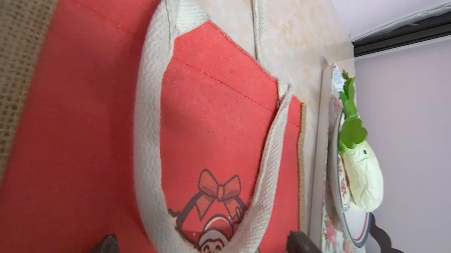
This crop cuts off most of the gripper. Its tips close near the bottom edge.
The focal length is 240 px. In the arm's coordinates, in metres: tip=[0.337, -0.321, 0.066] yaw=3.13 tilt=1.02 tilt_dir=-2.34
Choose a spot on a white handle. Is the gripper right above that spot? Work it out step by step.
White handle: at (147, 130)
Spot straight below the gripper: (200, 249)
Error right in the picture ≈ -0.014 m
Error up in the picture ≈ 0.044 m
Picture right, in the arm's axes = (cos(yaw), sin(yaw)) = (cos(3.13), sin(3.13)) = (-1.000, 0.012)
Picture up, in the arm's axes = (-sin(yaw), cos(yaw)) = (-0.012, -1.000)
Move = error right × picture right + error up × picture up = -0.014 × (-1.000, 0.012) + 0.044 × (-0.012, -1.000) = (0.013, -0.044) m
New position = tip + move = (0.337, -0.321) + (0.013, -0.044) = (0.350, -0.365) m
Length of the move = √(0.013² + (-0.044)²) = 0.046 m
Lined up (within 0.02 m)? 0.046 ≥ 0.02, so no
